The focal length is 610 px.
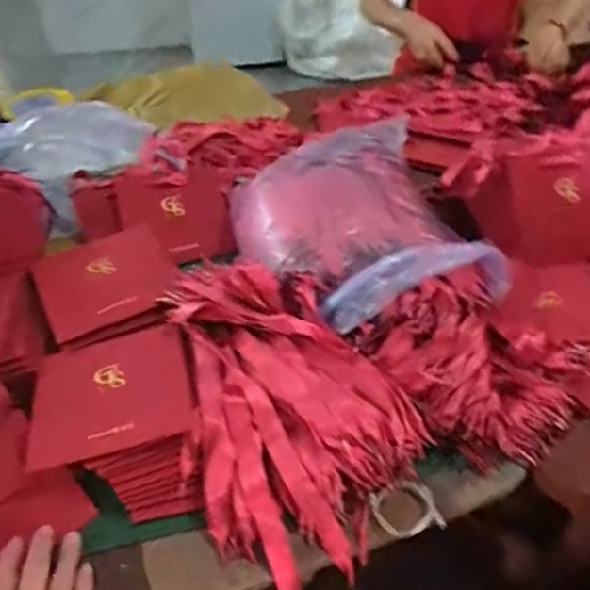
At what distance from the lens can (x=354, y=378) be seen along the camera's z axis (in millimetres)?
545

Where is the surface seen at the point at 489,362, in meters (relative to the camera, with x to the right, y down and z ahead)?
(0.182, 0.063, 0.570)

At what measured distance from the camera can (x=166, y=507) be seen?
517 millimetres

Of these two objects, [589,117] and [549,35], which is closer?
[589,117]

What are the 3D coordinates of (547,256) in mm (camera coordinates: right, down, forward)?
(309, -47, 747)

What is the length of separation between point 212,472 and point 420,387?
0.643 feet

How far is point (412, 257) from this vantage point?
0.606 metres

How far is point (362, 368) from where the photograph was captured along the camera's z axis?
54.3 centimetres

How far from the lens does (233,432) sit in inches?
20.37

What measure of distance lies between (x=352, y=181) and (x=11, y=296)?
15.83 inches

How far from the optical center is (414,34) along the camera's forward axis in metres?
1.243

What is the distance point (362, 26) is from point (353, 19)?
42 mm

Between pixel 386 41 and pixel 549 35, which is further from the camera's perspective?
pixel 386 41

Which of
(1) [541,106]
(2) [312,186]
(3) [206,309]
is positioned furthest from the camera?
(1) [541,106]

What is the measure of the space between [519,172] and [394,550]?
649 millimetres

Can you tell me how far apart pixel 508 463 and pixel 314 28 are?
1.798m

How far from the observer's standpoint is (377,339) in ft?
1.908

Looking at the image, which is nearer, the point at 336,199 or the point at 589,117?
the point at 336,199

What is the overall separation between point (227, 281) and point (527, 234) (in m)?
0.369

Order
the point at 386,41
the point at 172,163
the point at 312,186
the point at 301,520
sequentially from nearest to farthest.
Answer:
the point at 301,520
the point at 312,186
the point at 172,163
the point at 386,41

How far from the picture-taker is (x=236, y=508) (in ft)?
1.635

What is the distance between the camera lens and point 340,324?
0.584 metres

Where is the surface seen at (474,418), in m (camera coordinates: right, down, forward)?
(0.160, 0.111, 0.544)
